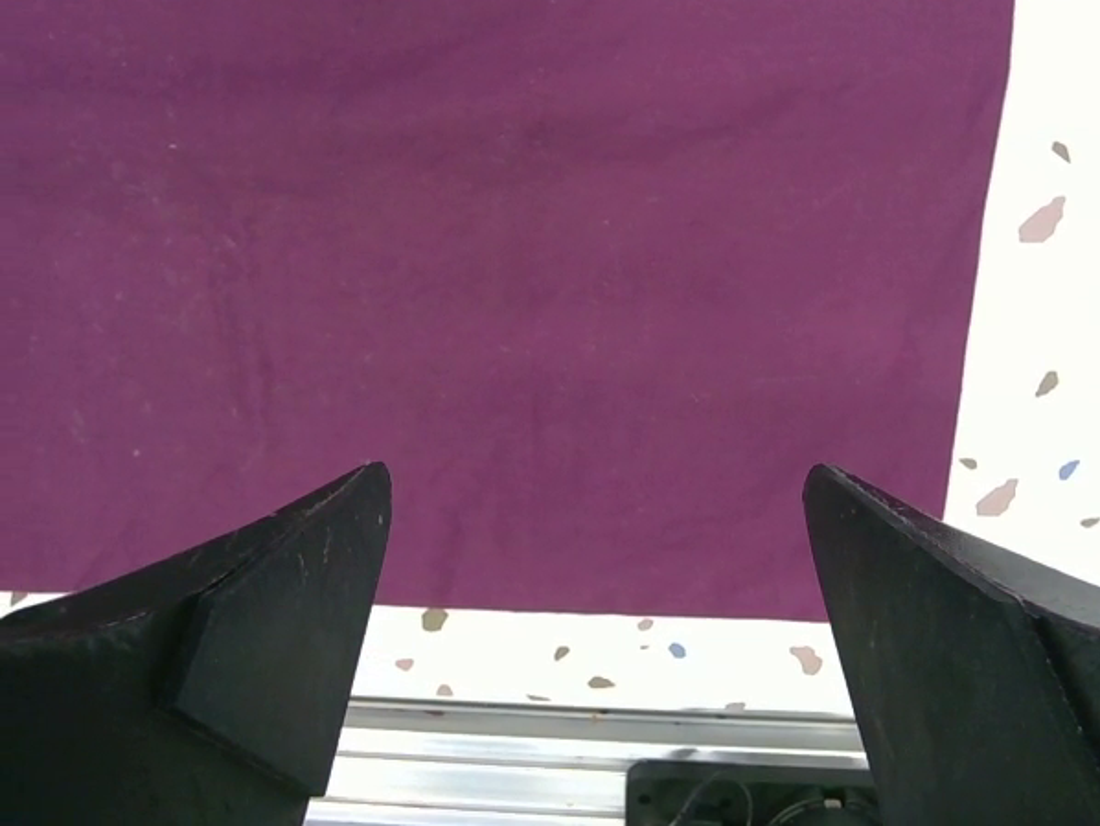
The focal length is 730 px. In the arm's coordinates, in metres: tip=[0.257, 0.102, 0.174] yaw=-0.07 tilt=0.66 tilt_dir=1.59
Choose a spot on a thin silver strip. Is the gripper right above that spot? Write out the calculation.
Thin silver strip: at (414, 762)
Spot straight below the gripper: (627, 356)
Error right in the picture ≈ -0.108 m
Error up in the picture ≈ -0.217 m
Picture right, in the arm's axes = (cos(yaw), sin(yaw)) = (cos(-0.07), sin(-0.07)) = (0.998, -0.070)
Picture up, in the arm's axes = (-sin(yaw), cos(yaw)) = (0.070, 0.998)
Move = error right × picture right + error up × picture up = -0.108 × (0.998, -0.070) + (-0.217) × (0.070, 0.998) = (-0.123, -0.209) m
New position = tip + move = (0.257, 0.102) + (-0.123, -0.209) = (0.134, -0.107) m
Length of the move = √((-0.123)² + (-0.209)²) = 0.243 m
Lined up (within 0.02 m)? 0.243 ≥ 0.02, so no
